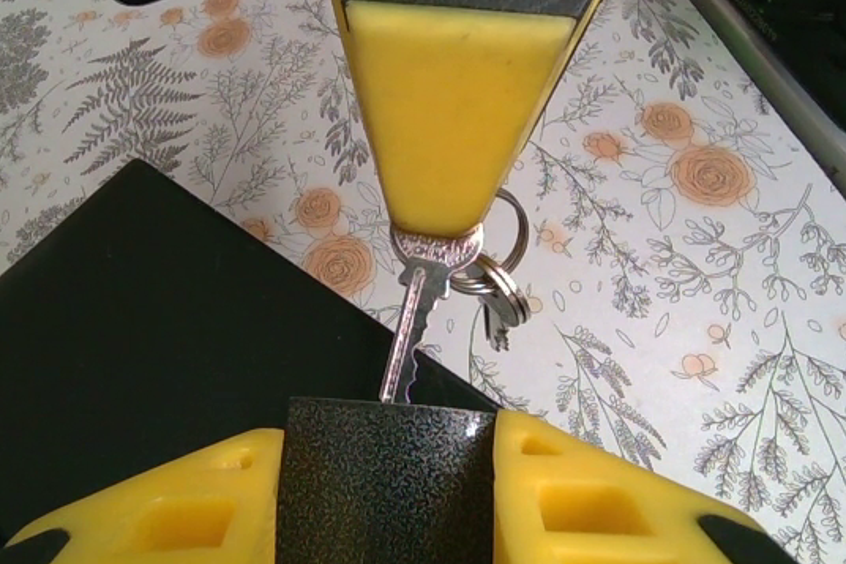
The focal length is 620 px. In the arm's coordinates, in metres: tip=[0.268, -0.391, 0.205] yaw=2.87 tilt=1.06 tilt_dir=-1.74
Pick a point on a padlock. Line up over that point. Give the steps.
Padlock: at (392, 488)
Going straight down, the gripper lands at: (380, 453)
Offset right in the image: about 0.003 m
Offset up in the image: about -0.006 m
Image right, in the arm's axes = (cos(yaw), sin(yaw)) = (cos(2.87), sin(2.87)) = (-0.963, 0.268)
Image up, in the arm's axes = (-sin(yaw), cos(yaw)) = (-0.268, -0.963)
Move = offset right * image right + offset up * image up = 0.003 * (-0.963, 0.268) + (-0.006) * (-0.268, -0.963) = (-0.001, 0.007) m
Target = tip + move = (0.268, -0.391) + (-0.001, 0.007) = (0.267, -0.384) m
Length of the move = sqrt((-0.001)^2 + 0.007^2) = 0.007 m
Lined up before moving (within 0.02 m)? 0.007 < 0.02, so yes
